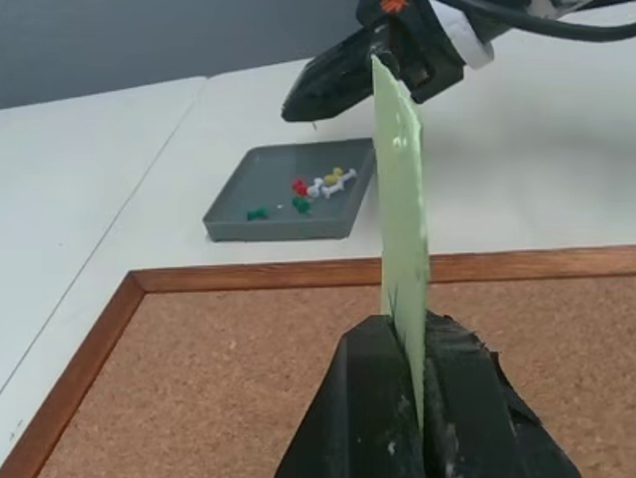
Prompt: Find the distance between the surface at x=219, y=278 and the green note at x=400, y=199. [meters] Reply in plain English.
Response: About 0.248 m.

Prompt: Tell me the distance between the camera and the green note at x=400, y=199. [meters] Reply in plain English.
Response: The depth is 0.086 m.

Prompt: please estimate depth for the surface at x=248, y=309
[meters] Reply in plain English.
Response: About 0.303 m from the camera.

Prompt: The surface at x=347, y=304: more than 0.2 m from the lens or not?
Response: Yes

Prompt: What's the depth of the surface at x=552, y=334 in this frame, in meters? Reply in plain English.
Response: The camera is 0.244 m from the surface at x=552, y=334.

Prompt: what is distance of the surface at x=443, y=45 to the camera
[meters] Reply in plain English.
Response: It's about 0.316 m away.

Prompt: Estimate the distance from the camera to the surface at x=258, y=143. [meters] Reply in plain English.
Response: Estimated at 0.484 m.

